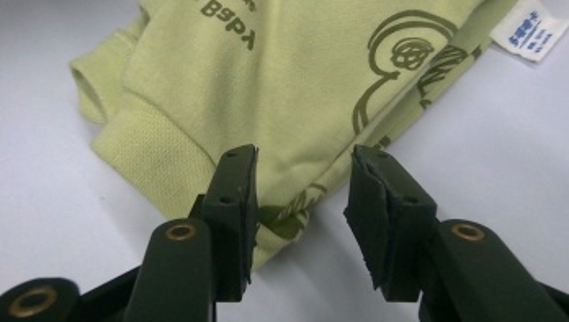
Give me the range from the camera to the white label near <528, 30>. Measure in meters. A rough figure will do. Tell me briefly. Relative to the camera, the white label near <528, 30> sits at a depth of 0.14 m.
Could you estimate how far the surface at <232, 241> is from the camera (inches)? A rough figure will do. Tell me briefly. From the lens, the surface at <232, 241> is about 3 in away.
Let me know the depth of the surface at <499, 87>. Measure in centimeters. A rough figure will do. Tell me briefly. Measured from the camera, the surface at <499, 87> is 13 cm away.
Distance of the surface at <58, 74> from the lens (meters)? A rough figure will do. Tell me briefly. From the lens, the surface at <58, 74> is about 0.17 m away.
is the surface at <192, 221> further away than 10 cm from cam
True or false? False.
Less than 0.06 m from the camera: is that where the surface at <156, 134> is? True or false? False.
